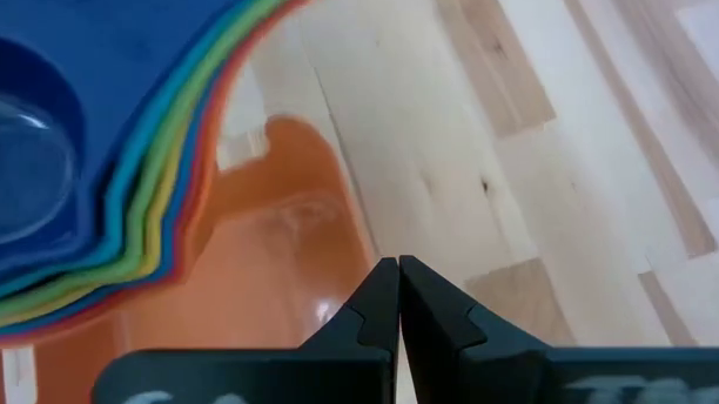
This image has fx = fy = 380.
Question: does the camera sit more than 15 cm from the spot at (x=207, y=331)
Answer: yes

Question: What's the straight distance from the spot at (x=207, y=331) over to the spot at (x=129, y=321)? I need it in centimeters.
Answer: approx 5.4 cm

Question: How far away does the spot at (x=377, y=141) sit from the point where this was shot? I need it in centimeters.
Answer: I'd estimate 25.8 cm.

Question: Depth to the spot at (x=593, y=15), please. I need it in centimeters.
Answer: The spot at (x=593, y=15) sits about 24.8 cm away.

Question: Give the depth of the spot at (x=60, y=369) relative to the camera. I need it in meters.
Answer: The spot at (x=60, y=369) sits about 0.240 m away.

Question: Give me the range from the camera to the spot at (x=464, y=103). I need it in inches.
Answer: Roughly 10.0 in from the viewpoint.

